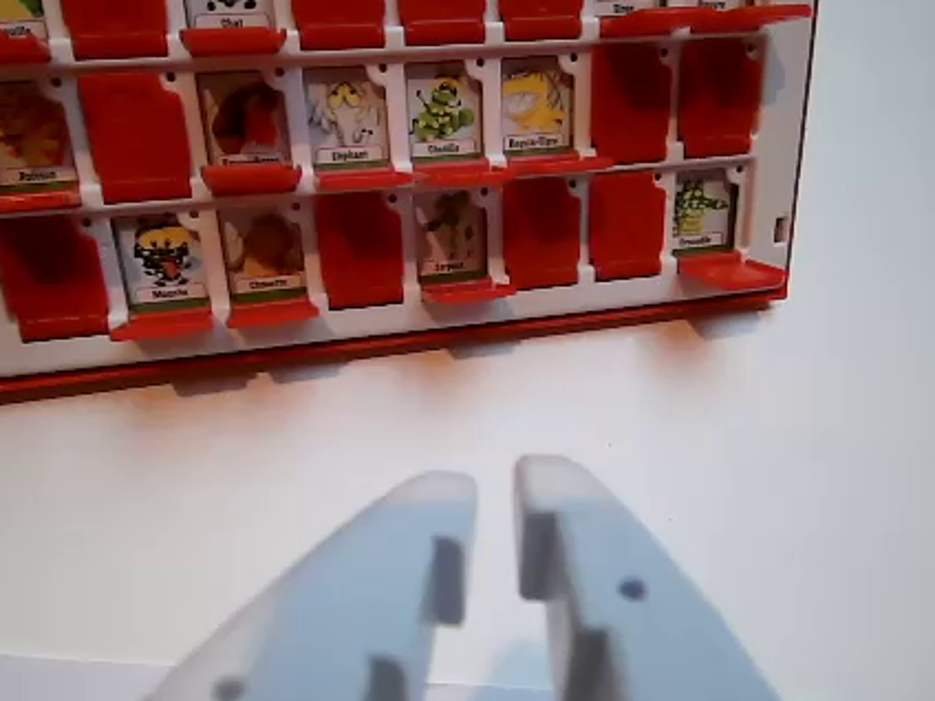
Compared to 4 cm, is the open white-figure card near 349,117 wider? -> No.
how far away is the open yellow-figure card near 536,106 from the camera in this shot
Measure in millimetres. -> 252 mm, roughly.
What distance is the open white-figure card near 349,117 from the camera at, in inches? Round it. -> 10 in.
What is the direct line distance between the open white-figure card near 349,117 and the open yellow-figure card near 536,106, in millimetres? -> approx 62 mm
